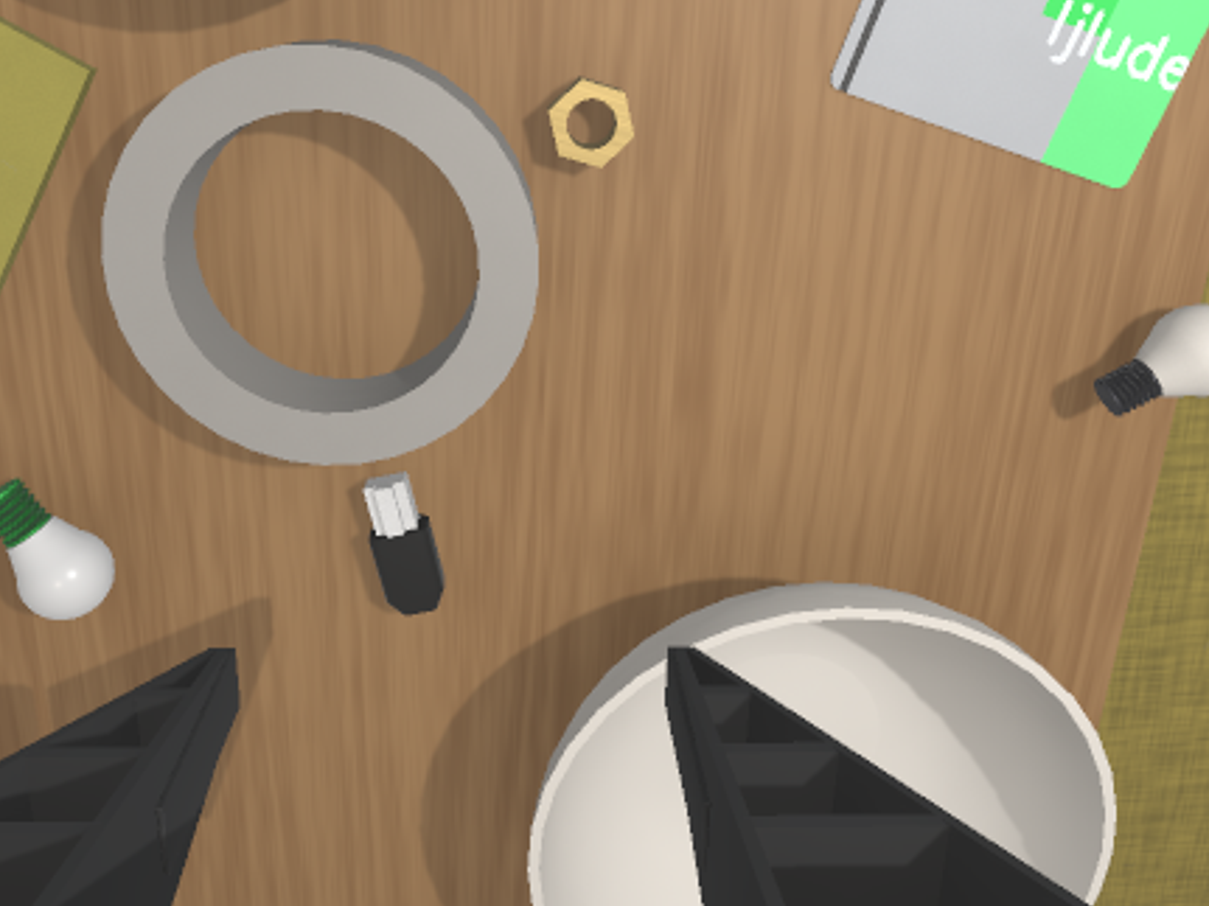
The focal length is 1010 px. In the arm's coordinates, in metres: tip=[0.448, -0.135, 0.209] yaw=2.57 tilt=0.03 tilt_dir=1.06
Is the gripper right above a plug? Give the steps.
Plug: pixel (402, 545)
Going straight down, the gripper lands at: (481, 397)
Gap right in the picture ≈ -0.022 m
Gap up in the picture ≈ -0.050 m
Picture right, in the arm's axes = (cos(yaw), sin(yaw)) = (cos(2.57), sin(2.57)) = (-0.841, 0.541)
Picture up, in the arm's axes = (-sin(yaw), cos(yaw)) = (-0.541, -0.841)
Move = gap right × picture right + gap up × picture up = -0.022 × (-0.841, 0.541) + (-0.050) × (-0.541, -0.841) = (0.046, 0.030) m
New position = tip + move = (0.448, -0.135) + (0.046, 0.030) = (0.494, -0.105) m
Distance to move = √(0.046² + 0.030²) = 0.055 m
Lined up (within 0.02 m)? 0.055 ≥ 0.02, so no
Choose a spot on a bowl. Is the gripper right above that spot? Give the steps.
Bowl: pixel (859, 694)
Going straight down, the gripper lands at: (481, 397)
Gap right in the picture ≈ 0.116 m
Gap up in the picture ≈ -0.108 m
Picture right, in the arm's axes = (cos(yaw), sin(yaw)) = (cos(2.57), sin(2.57)) = (-0.841, 0.541)
Picture up, in the arm's axes = (-sin(yaw), cos(yaw)) = (-0.541, -0.841)
Move = gap right × picture right + gap up × picture up = 0.116 × (-0.841, 0.541) + (-0.108) × (-0.541, -0.841) = (-0.039, 0.154) m
New position = tip + move = (0.448, -0.135) + (-0.039, 0.154) = (0.409, 0.019) m
Distance to move = √((-0.039)² + 0.154²) = 0.159 m
Lined up (within 0.02 m)? 0.159 ≥ 0.02, so no
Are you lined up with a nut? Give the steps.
Nut: pixel (610, 141)
Going straight down, the gripper lands at: (481, 397)
Gap right in the picture ≈ 0.032 m
Gap up in the picture ≈ 0.062 m
Picture right, in the arm's axes = (cos(yaw), sin(yaw)) = (cos(2.57), sin(2.57)) = (-0.841, 0.541)
Picture up, in the arm's axes = (-sin(yaw), cos(yaw)) = (-0.541, -0.841)
Move = gap right × picture right + gap up × picture up = 0.032 × (-0.841, 0.541) + 0.062 × (-0.541, -0.841) = (-0.060, -0.035) m
New position = tip + move = (0.448, -0.135) + (-0.060, -0.035) = (0.388, -0.170) m
Distance to move = √((-0.060)² + (-0.035)²) = 0.069 m
Lined up (within 0.02 m)? 0.069 ≥ 0.02, so no
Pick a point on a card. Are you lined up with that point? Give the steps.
Card: pixel (1022, 32)
Going straight down, the gripper lands at: (481, 397)
Gap right in the picture ≈ 0.137 m
Gap up in the picture ≈ 0.089 m
Picture right, in the arm's axes = (cos(yaw), sin(yaw)) = (cos(2.57), sin(2.57)) = (-0.841, 0.541)
Picture up, in the arm's axes = (-sin(yaw), cos(yaw)) = (-0.541, -0.841)
Move = gap right × picture right + gap up × picture up = 0.137 × (-0.841, 0.541) + 0.089 × (-0.541, -0.841) = (-0.163, -0.001) m
New position = tip + move = (0.448, -0.135) + (-0.163, -0.001) = (0.285, -0.136) m
Distance to move = √((-0.163)² + (-0.001)²) = 0.163 m
Lined up (within 0.02 m)? 0.163 ≥ 0.02, so no
